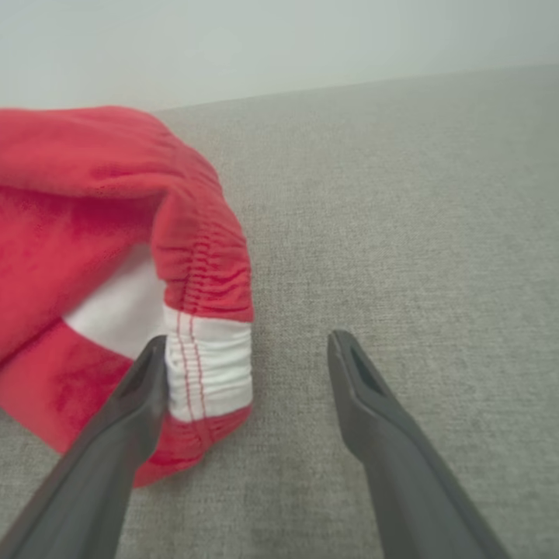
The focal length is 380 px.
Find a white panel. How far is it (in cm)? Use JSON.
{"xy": [206, 365], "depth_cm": 9.2}
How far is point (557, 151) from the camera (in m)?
0.188
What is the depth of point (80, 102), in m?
0.543
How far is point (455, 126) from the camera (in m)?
0.222
